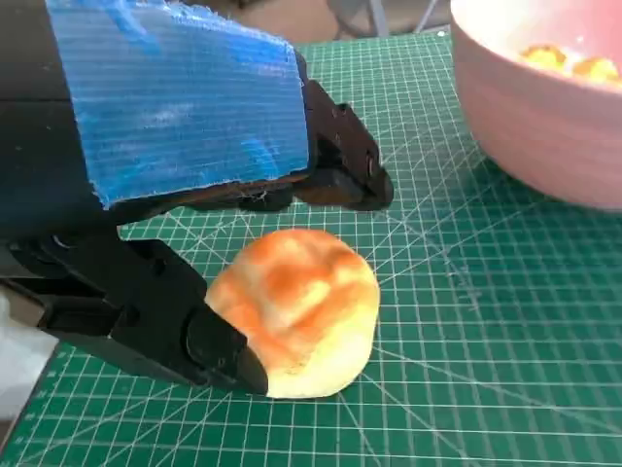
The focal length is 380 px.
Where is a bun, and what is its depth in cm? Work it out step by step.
Pixel: (298, 309)
Edges: (257, 238), (352, 381)
Size in the image = sqrt((352 - 257)^2 + (381 - 238)^2) = 172 px
Physical size: about 7.2 cm
Distance from the camera = focal length * physical size / size in the image = 380 * 7.2 / 172 = 15.9 cm
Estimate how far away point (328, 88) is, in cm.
34.9
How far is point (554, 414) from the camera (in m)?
0.15
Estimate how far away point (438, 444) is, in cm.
14.9
